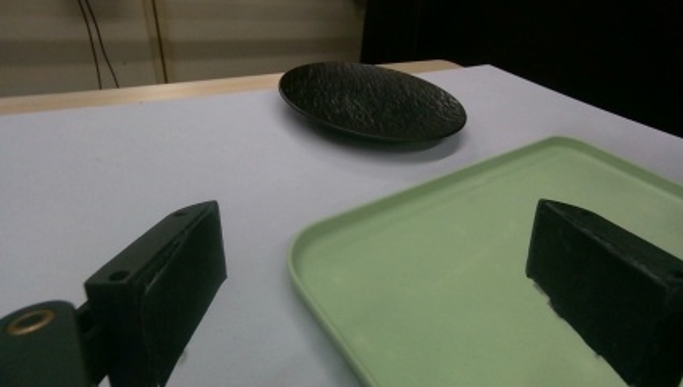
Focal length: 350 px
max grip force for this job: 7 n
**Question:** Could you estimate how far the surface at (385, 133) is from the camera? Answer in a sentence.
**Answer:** Measured from the camera, the surface at (385, 133) is 340 millimeters away.

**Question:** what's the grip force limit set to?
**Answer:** 7 n

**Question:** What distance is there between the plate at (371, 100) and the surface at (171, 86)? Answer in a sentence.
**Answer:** The distance of the plate at (371, 100) from the surface at (171, 86) is about 254 millimeters.

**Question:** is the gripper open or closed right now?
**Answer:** open, fingers wide apart

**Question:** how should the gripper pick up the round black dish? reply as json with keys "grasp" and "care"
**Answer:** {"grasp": "pinch the raised rim with one finger above and one below", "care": "grip gently and keep it level while lifting"}

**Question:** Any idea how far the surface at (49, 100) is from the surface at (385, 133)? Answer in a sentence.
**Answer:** The surface at (49, 100) and the surface at (385, 133) sit about 358 millimeters from each other.

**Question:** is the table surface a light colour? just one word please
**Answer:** yes

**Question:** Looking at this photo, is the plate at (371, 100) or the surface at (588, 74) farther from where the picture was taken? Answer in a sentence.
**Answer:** Out of the plate at (371, 100) and the surface at (588, 74), the one further from the camera is the surface at (588, 74).

